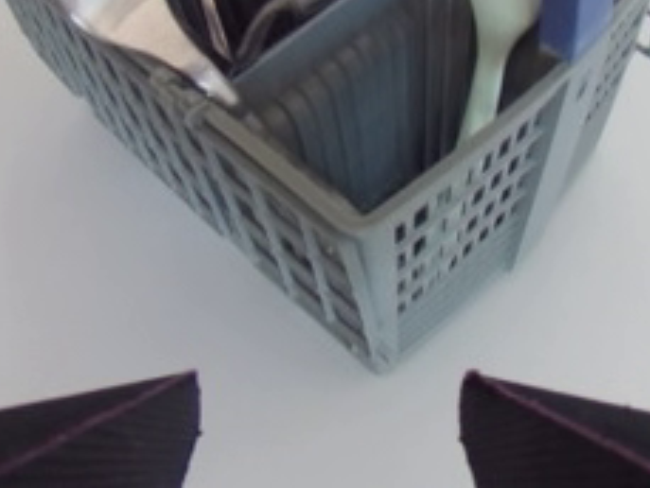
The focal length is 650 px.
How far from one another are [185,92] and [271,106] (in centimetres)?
2.7

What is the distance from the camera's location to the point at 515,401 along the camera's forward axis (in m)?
0.094

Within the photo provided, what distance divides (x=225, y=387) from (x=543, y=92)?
15.8 centimetres

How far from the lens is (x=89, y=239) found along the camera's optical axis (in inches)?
10.74

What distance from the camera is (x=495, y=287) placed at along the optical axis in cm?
24.0

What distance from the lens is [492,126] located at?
133 millimetres

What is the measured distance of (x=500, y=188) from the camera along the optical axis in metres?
0.164

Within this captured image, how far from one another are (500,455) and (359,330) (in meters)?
0.086

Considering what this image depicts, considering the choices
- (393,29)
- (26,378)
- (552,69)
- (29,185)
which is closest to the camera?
(552,69)

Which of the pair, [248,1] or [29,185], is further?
[29,185]

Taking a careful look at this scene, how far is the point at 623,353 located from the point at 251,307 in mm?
143

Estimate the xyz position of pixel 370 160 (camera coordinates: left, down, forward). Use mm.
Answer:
(-15, -27, 210)

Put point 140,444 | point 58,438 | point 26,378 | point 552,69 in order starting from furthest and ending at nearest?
point 26,378 → point 552,69 → point 140,444 → point 58,438

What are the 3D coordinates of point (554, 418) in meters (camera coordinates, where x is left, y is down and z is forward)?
(-0.031, 0.024, 0.081)

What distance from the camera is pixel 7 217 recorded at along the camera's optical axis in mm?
286

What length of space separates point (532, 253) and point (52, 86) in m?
0.259

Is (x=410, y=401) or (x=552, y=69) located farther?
(x=410, y=401)

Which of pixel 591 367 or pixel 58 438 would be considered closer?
pixel 58 438

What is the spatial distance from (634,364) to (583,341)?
0.072 feet

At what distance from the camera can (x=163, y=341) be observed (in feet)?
0.808

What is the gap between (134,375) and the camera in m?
0.241

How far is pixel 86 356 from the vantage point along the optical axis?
24.7 centimetres

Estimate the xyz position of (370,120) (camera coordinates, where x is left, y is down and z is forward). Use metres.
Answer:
(-0.014, -0.038, 0.197)
